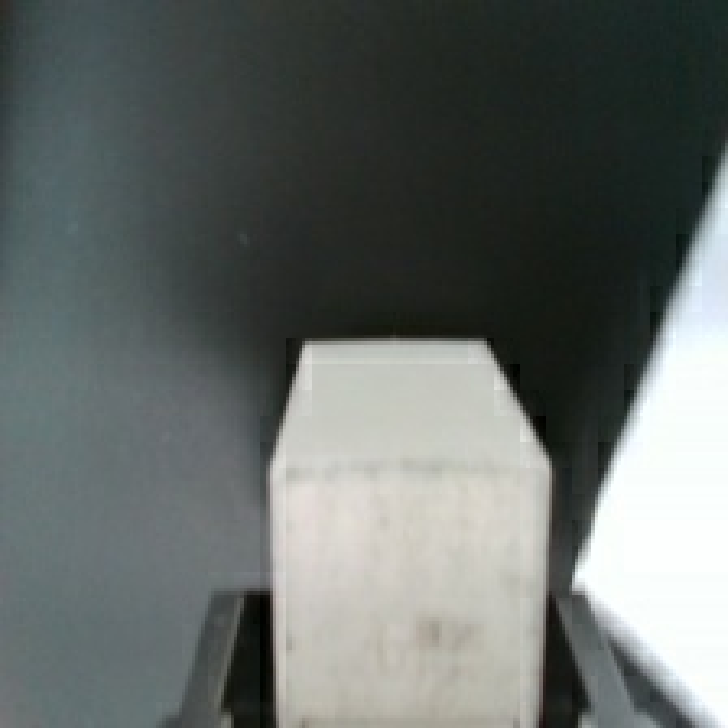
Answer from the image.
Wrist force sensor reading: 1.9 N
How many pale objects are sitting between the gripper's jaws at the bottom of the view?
There is one pale object between the jaws.

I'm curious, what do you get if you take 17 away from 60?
It's 43.

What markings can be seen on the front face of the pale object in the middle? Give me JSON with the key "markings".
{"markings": "faint dark smudges and specks"}

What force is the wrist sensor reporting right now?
The wrist sensor is reporting 1.9 N.

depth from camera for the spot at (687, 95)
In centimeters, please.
8.1cm

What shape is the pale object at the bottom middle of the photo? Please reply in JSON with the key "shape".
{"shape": "blocky, with a flat front face and a top face that narrows towards the far end"}

